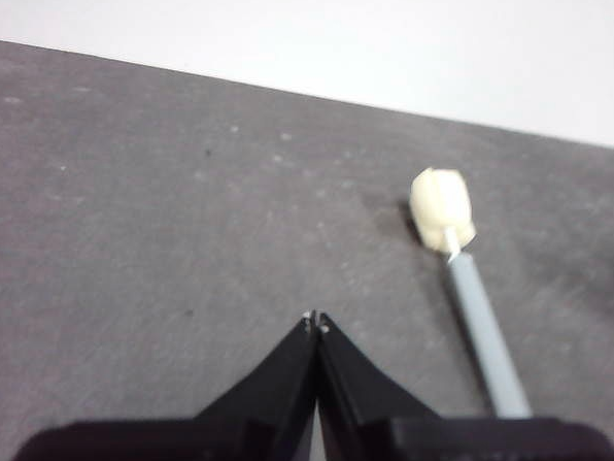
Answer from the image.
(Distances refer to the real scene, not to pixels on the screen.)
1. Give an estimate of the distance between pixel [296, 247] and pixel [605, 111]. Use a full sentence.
The segment joining pixel [296, 247] and pixel [605, 111] has a length of 75.8 cm.
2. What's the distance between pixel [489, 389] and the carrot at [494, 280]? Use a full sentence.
This photo doesn't show any carrot.
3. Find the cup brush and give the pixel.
[463, 271]
